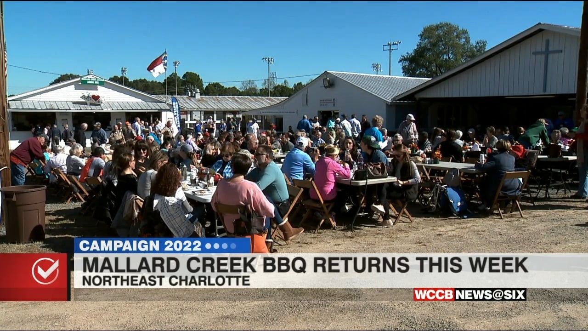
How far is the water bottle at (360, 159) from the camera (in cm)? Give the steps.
Edges: (360, 150), (359, 169)
Real size ≈ 30.0 cm
Size in the image = √((360 − 359)² + (169 − 150)²) = 19 px
Focal length ≈ 490 px
Depth = focal length × real size / size in the image = 490 × 30.0 / 19 = 773.7 cm
